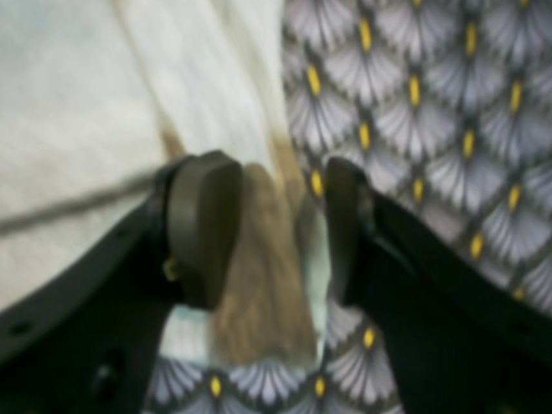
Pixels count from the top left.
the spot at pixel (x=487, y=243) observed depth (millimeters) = 139
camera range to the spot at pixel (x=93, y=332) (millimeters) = 64
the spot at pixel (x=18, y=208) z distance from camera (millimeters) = 124
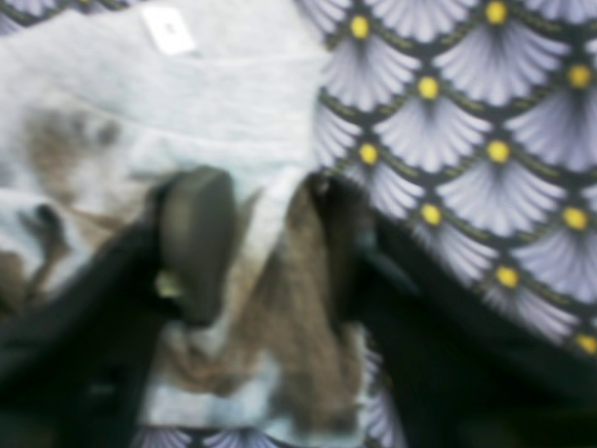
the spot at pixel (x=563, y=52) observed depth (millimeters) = 104
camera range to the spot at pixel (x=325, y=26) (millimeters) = 110
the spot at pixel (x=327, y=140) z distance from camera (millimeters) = 115
